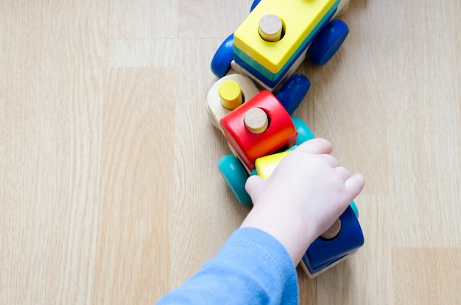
Before I do anything, I need to know how wide the red wooden block seen at (x=264, y=140) is. I need it in millimetres. No need to be exact.
Answer:
40
I'd like the real length of the wooden toy car seen at (x=264, y=150), please. I need it in millimetres. No need to be exact.
Answer:
134
Before I pick it up, is the wooden toy car seen at (x=264, y=150) wider than 50 mm? Yes or no?
Answer:
yes
